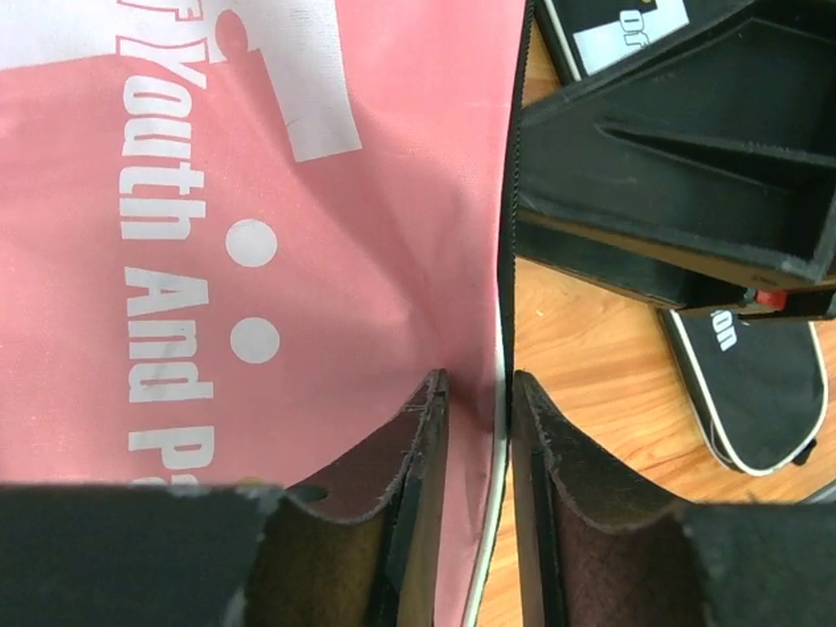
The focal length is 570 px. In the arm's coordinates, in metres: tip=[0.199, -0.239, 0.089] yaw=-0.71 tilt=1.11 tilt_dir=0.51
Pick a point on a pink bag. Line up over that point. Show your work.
Pink bag: at (212, 183)
Spot straight below the gripper: (480, 381)
Gap right in the picture ≈ -0.060 m
Gap up in the picture ≈ 0.054 m
Picture right, in the arm's axes = (cos(yaw), sin(yaw)) = (cos(-0.71), sin(-0.71)) = (0.758, -0.652)
Picture up, in the arm's axes = (-sin(yaw), cos(yaw)) = (0.652, 0.758)
Move = gap right × picture right + gap up × picture up = -0.060 × (0.758, -0.652) + 0.054 × (0.652, 0.758) = (-0.010, 0.080) m
New position = tip + move = (0.199, -0.239) + (-0.010, 0.080) = (0.189, -0.159) m
Distance to move = √((-0.010)² + 0.080²) = 0.081 m
Lined up to begin with (within 0.02 m)? 0.081 ≥ 0.02, so no
